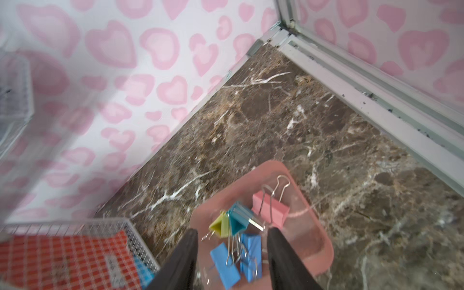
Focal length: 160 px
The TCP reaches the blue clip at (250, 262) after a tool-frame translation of 1.1 in to the right, 6.0 in down and 2.9 in forward.
